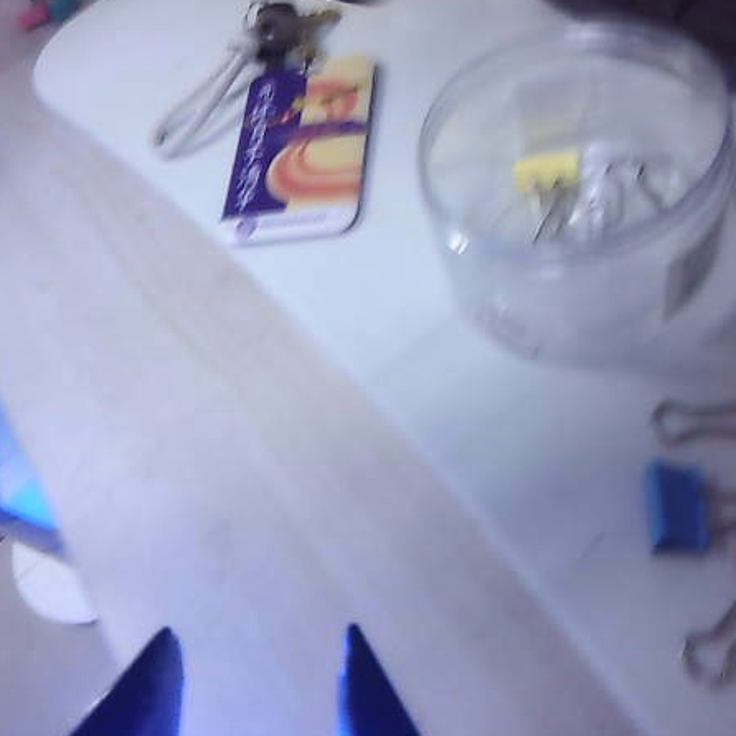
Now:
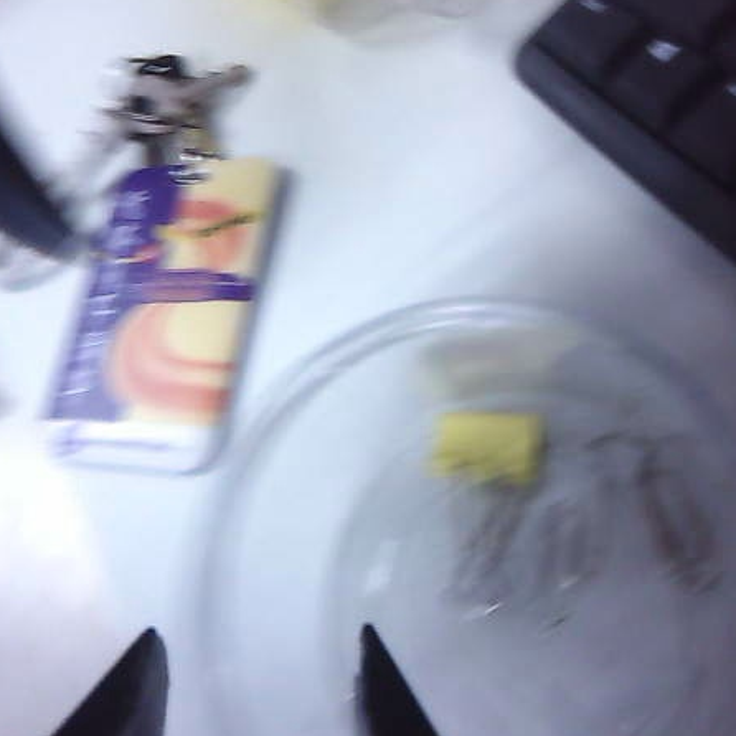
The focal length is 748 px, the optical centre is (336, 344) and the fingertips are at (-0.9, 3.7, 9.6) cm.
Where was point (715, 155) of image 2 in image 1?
[664, 6]
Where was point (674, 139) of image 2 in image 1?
[635, 5]
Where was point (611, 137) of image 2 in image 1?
[598, 12]
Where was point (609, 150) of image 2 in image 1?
[597, 19]
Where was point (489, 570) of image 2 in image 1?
[556, 230]
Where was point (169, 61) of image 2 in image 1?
[284, 5]
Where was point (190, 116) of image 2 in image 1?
[301, 38]
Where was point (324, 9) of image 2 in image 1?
out of view
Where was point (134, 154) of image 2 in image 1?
[260, 68]
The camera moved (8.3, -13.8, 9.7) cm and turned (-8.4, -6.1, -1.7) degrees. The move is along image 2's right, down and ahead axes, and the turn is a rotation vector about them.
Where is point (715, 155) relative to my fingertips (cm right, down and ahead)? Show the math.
In image 1: (664, 6)
Lens distortion: small
With the camera's turn undone = (664, 6) rotated by (8.4, 6.1, 1.7) degrees = (811, -149)
Shift in y = -149 - 155 = -304 px
Pixels from centre = -149 - 344 = -493 px
Depth = (focal length * move down - pixels from centre * move ahead) / shift = (748 * (-13.8) - (-493) * 9.7) / (-304) = (-10322.4 - (-4782.1)) / (-304) = -5540.3 / (-304) = 18.2 cm
Right of the camera ≈ 9.1 cm
Down from the camera ≈ -4.5 cm
Offset = (right, down, depth) - fingertips = (9.1, -4.5, 18.2) - (-0.9, 3.7, 9.6) = (10.0, -8.2, 8.6) cm
Would closing now pinch that exact spot? no
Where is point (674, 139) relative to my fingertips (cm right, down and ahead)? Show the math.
In image 1: (635, 5)
Lens distortion: small
With the camera's turn undone = (635, 5) rotated by (8.4, 6.1, 1.7) degrees = (776, -149)
Shift in y = -149 - 139 = -288 px
Pixels from centre = -149 - 344 = -493 px
Depth = (focal length * move down - pixels from centre * move ahead) / shift = (748 * (-13.8) - (-493) * 9.7) / (-288) = (-10322.4 - (-4782.1)) / (-288) = -5540.3 / (-288) = 19.2 cm
Right of the camera = (x - centre x) * depth / focal length = (674 - 336) * 19.2 / 748 = 8.7 cm
Down from the camera = (y - centre y) * depth / focal length = (139 - 344) * 19.2 / 748 = -5.3 cm
Offset = (right, down, depth) - fingertips = (8.7, -5.3, 19.2) - (-0.9, 3.7, 9.6) = (9.6, -9.0, 9.6) cm
Would closing now pinch that exact spot? no
